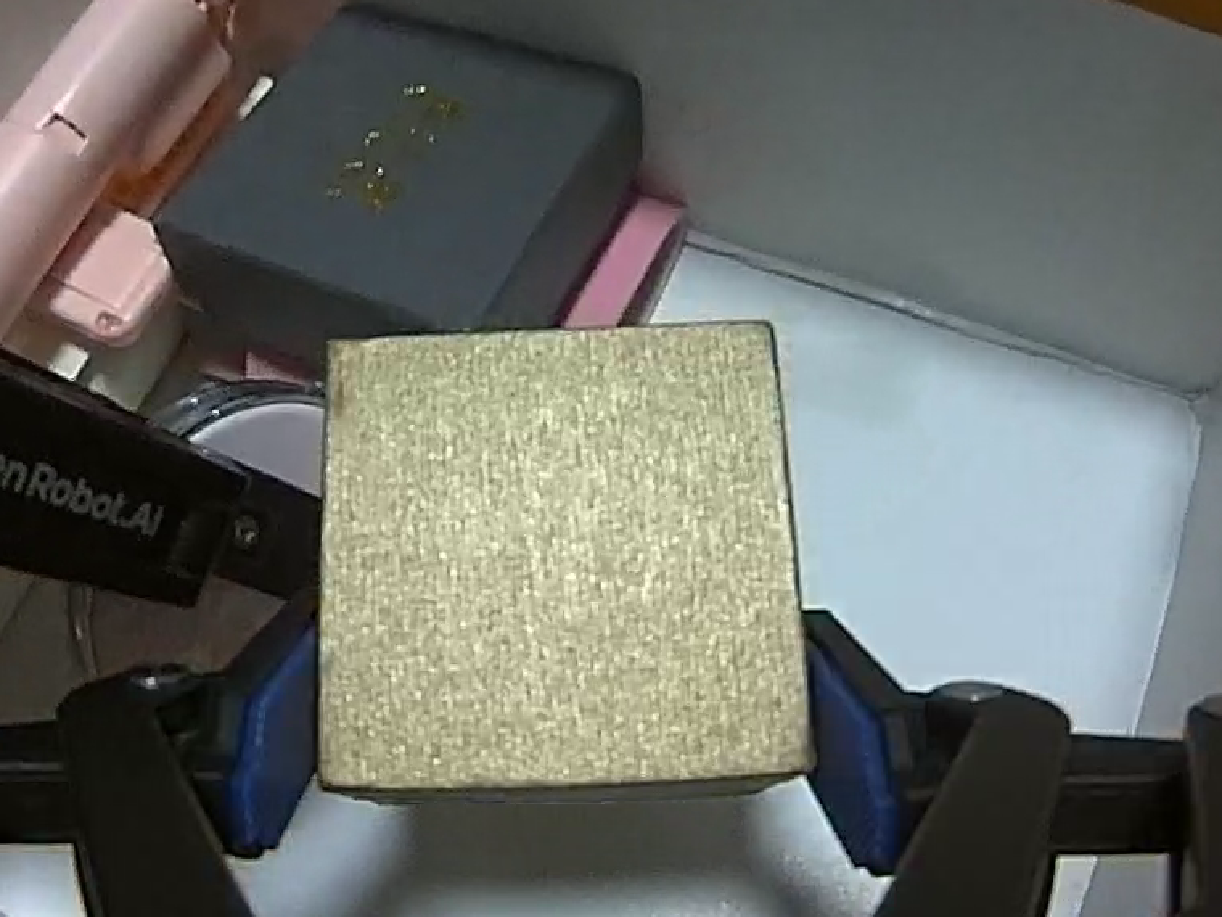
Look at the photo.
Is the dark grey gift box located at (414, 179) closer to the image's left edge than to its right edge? yes
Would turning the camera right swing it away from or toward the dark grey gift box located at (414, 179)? away from
